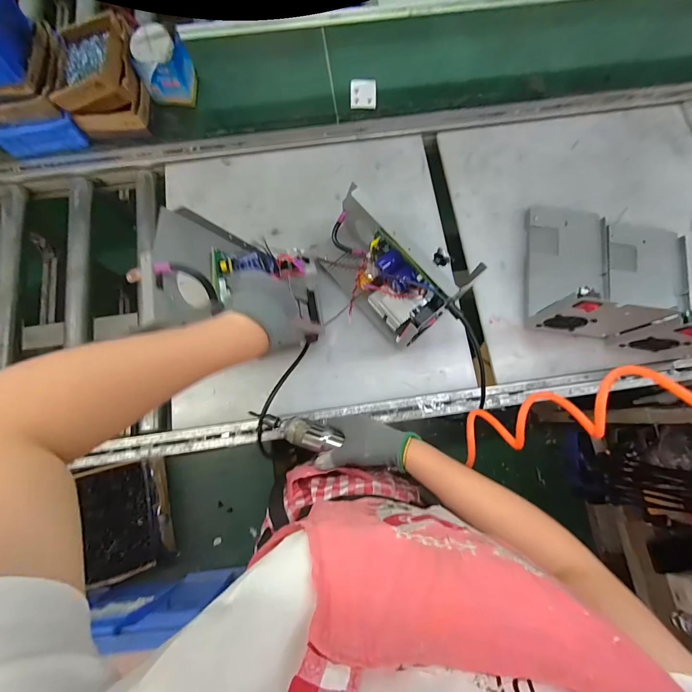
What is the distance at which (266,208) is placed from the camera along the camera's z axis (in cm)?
75.9

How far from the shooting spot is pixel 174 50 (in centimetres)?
70.7

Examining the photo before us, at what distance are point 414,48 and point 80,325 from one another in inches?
40.80

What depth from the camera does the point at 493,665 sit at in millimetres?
175

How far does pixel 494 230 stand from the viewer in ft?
2.38

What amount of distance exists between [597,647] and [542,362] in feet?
1.88

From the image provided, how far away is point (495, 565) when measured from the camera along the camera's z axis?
22.9cm

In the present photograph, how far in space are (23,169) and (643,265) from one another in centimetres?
136.1

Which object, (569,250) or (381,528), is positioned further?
(569,250)

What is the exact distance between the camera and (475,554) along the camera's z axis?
238 millimetres

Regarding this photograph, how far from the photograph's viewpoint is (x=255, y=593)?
0.18 meters

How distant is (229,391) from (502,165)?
764mm

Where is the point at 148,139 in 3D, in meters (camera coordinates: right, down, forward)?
(-0.450, -0.471, 0.773)

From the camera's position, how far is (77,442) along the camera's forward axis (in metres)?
0.24

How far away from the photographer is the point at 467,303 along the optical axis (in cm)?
71.3

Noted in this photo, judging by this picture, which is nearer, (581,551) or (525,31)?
(581,551)

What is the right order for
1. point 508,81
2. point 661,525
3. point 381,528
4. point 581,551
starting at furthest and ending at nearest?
point 661,525
point 508,81
point 581,551
point 381,528

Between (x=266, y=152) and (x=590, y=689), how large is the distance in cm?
93.1

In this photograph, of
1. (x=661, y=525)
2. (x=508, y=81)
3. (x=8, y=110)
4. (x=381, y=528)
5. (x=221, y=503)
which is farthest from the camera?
(x=661, y=525)

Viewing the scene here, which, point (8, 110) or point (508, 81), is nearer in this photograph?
point (8, 110)

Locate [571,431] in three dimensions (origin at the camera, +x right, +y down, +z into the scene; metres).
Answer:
(0.843, 0.320, 1.266)

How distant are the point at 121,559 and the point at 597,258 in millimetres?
1036

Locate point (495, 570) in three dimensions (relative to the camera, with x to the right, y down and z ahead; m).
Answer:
(0.099, 0.149, 0.224)
